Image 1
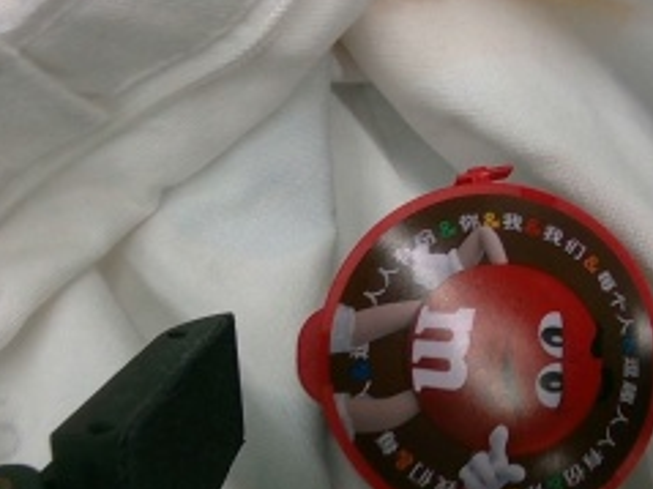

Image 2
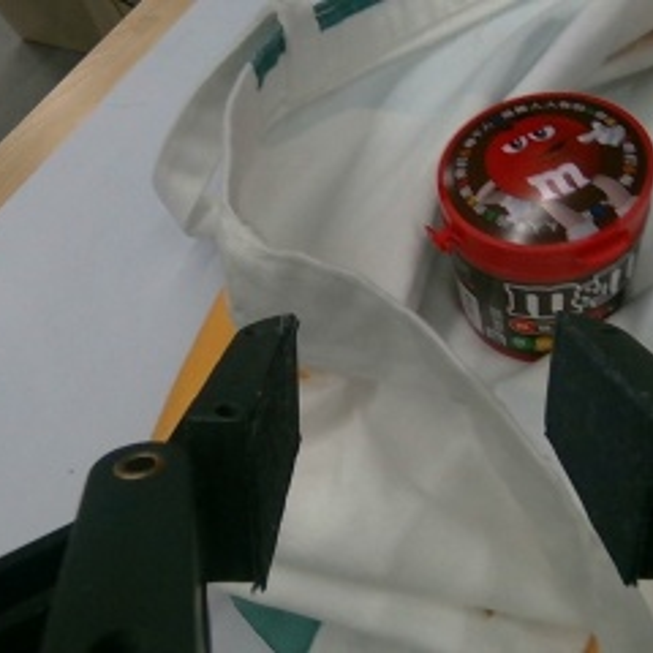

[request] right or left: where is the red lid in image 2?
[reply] right
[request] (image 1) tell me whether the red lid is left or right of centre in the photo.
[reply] right
